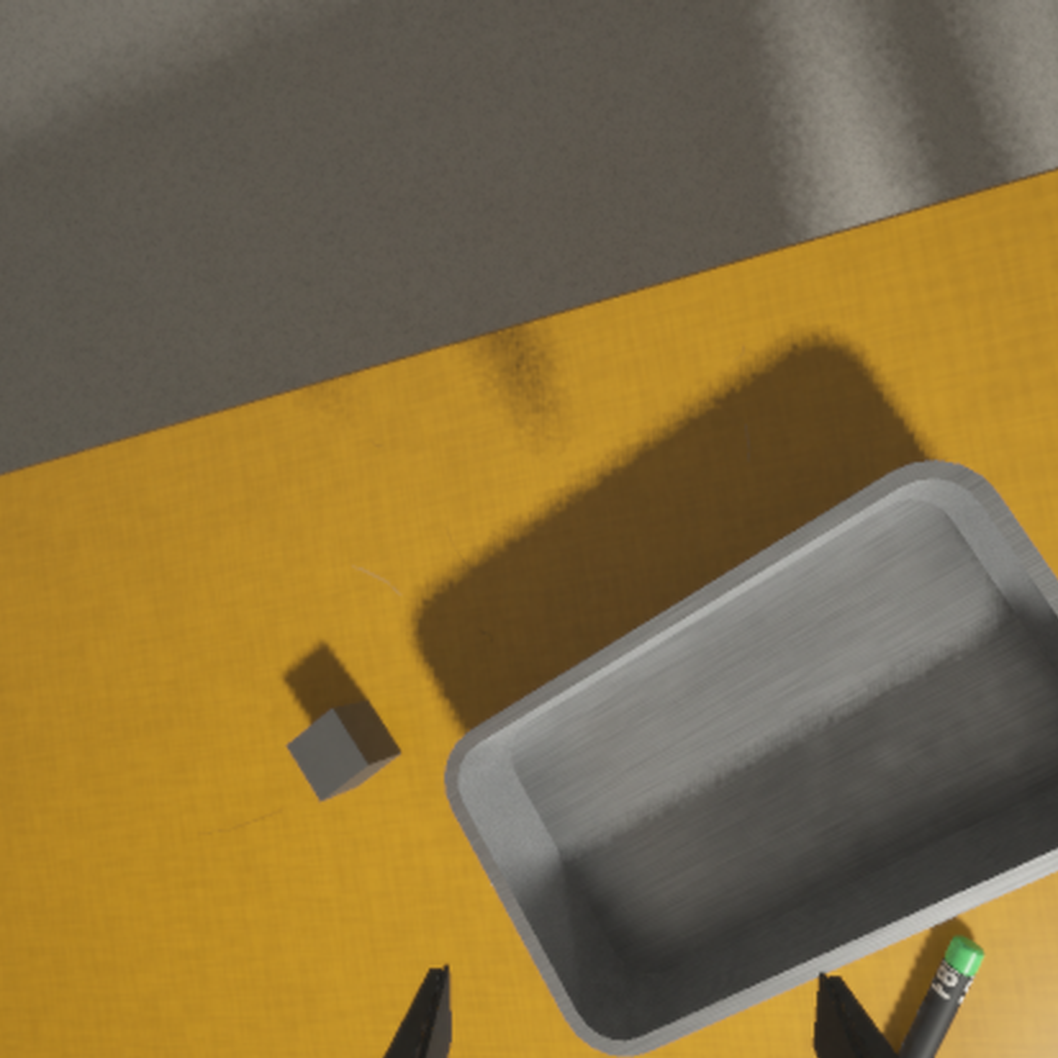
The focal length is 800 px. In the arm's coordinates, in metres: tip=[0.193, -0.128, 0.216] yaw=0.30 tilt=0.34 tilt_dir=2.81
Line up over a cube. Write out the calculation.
Cube: pixel (342, 748)
Spot straight below the gripper: (723, 804)
Error right in the image ≈ -0.151 m
Error up in the image ≈ 0.016 m
Image right, in the arm's axes = (cos(yaw), sin(yaw)) = (cos(0.30), sin(0.30)) = (0.955, 0.296)
Image up, in the arm's axes = (-sin(yaw), cos(yaw)) = (-0.296, 0.955)
Move = error right × image right + error up × image up = -0.151 × (0.955, 0.296) + 0.016 × (-0.296, 0.955) = (-0.149, -0.029) m
New position = tip + move = (0.193, -0.128) + (-0.149, -0.029) = (0.044, -0.157) m
Length of the move = √((-0.149)² + (-0.029)²) = 0.152 m
Lined up to begin with (within 0.02 m)? 0.152 ≥ 0.02, so no
